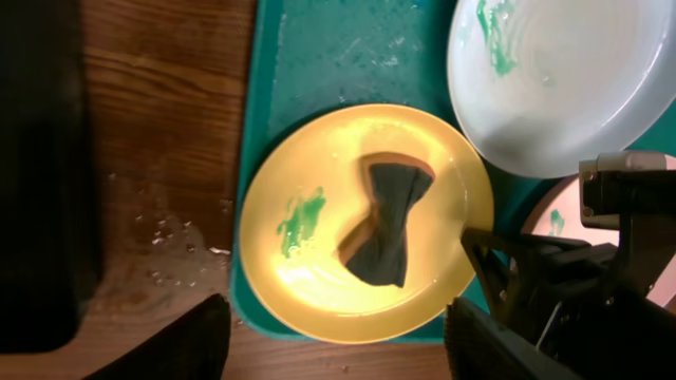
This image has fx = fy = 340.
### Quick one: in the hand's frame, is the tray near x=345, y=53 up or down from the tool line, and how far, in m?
up by 0.055 m

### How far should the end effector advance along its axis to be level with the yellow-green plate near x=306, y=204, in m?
0.150 m

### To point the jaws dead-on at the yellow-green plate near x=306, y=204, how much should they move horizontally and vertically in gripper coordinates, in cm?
left by 2.3 cm, then down by 4.7 cm

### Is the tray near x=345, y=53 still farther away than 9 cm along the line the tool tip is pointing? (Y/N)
Y

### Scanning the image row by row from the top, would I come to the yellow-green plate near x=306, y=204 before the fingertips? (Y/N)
Y

